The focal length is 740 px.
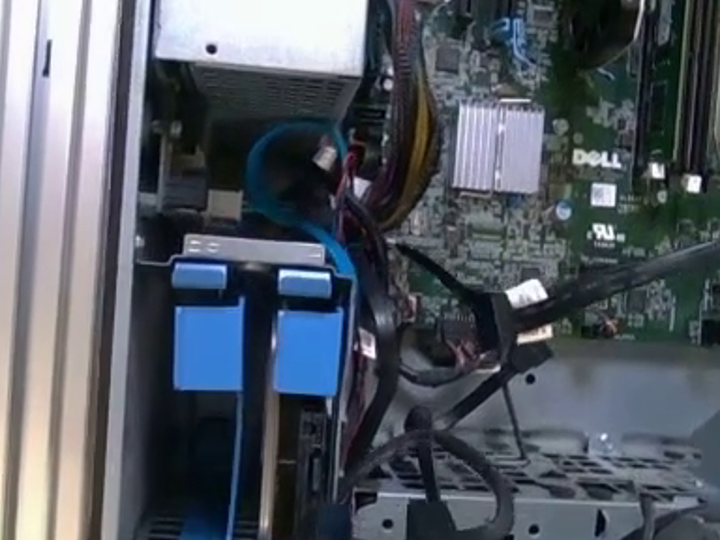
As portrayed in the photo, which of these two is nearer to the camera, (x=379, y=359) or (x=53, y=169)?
(x=379, y=359)

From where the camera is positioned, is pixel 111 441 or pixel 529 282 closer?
pixel 111 441

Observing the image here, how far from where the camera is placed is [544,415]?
1.303 feet

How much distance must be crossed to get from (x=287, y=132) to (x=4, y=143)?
6.66 inches

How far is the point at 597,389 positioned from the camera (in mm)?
400

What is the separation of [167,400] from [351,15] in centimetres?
19.3

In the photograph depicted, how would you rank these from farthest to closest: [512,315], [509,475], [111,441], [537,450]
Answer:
[537,450] > [512,315] > [509,475] > [111,441]

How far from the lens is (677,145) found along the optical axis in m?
0.376

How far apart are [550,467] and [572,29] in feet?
0.681

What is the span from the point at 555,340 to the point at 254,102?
0.215 meters

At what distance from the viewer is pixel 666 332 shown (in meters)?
0.393

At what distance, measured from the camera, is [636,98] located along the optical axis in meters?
0.386

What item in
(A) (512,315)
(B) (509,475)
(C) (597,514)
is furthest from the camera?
(A) (512,315)

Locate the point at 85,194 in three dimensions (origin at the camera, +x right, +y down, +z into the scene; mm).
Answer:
(-139, -38, 371)

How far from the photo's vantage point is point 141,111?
0.211 metres

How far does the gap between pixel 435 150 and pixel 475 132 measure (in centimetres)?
7.7

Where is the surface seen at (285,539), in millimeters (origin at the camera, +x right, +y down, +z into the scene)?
(-24, 88, 238)

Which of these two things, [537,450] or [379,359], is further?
[537,450]

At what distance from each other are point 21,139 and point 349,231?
0.619 feet

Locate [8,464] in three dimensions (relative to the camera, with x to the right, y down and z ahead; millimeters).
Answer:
(-179, 99, 364)

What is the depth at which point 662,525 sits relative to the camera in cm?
28.2

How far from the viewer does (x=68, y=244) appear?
369 millimetres

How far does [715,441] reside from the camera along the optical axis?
350 mm
